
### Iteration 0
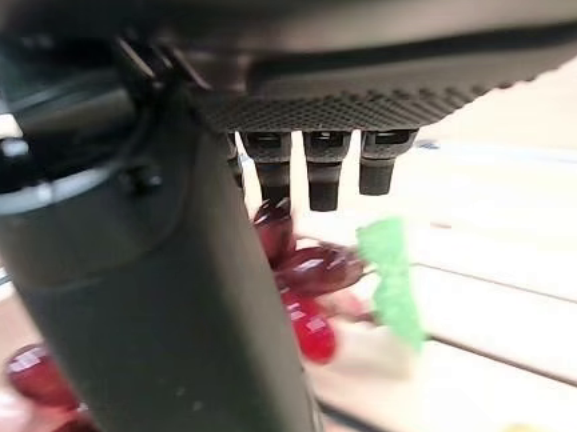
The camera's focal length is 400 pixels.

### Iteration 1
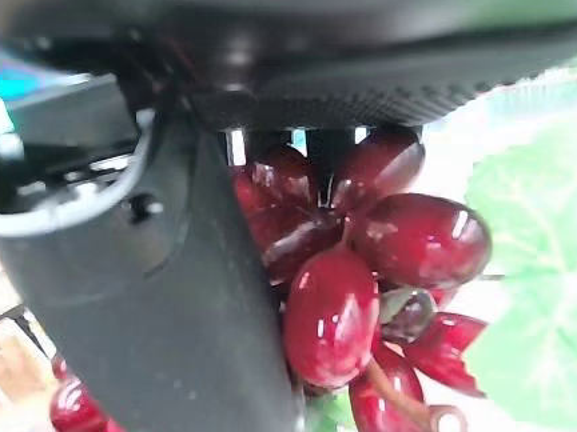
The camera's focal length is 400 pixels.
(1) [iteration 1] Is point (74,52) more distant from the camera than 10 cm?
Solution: no
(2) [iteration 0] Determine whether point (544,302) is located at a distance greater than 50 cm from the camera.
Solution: no
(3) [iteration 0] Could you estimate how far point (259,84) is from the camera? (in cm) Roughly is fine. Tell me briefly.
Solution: It's 6 cm away.
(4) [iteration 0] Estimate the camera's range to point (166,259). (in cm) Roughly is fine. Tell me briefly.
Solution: It's roughly 6 cm from the lens.
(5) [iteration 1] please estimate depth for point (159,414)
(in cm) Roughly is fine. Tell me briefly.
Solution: I'd estimate 6 cm.
